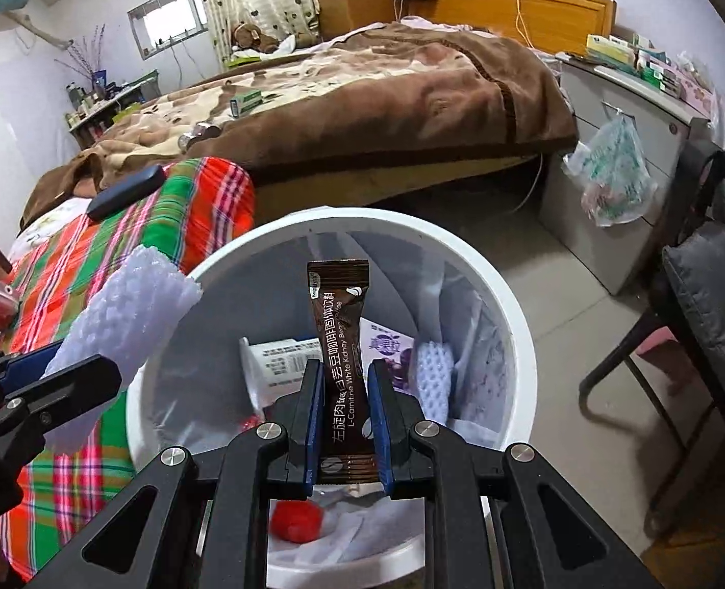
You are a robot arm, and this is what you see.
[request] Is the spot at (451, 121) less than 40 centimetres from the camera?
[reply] no
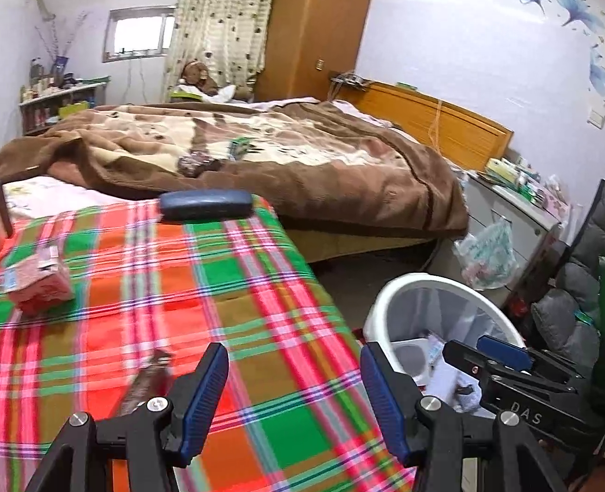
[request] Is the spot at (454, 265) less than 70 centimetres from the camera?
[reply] no
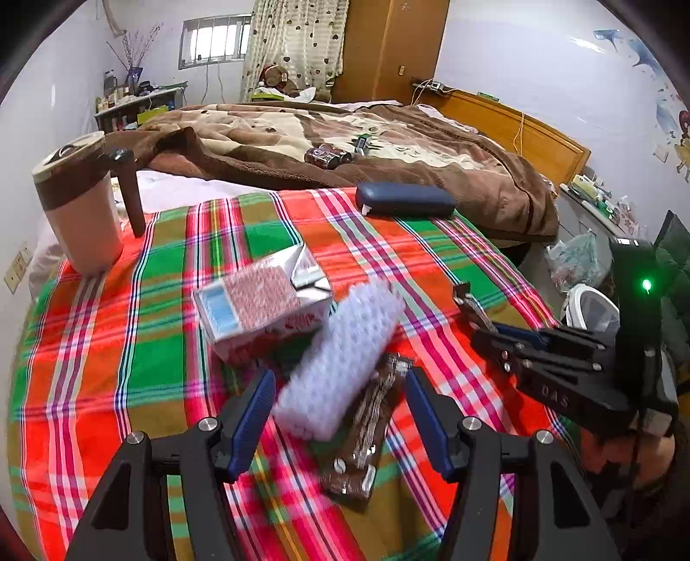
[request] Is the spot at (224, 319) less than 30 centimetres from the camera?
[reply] yes
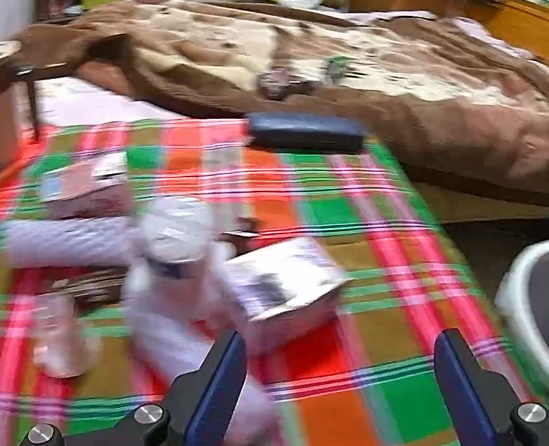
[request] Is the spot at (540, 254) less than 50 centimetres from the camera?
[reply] yes
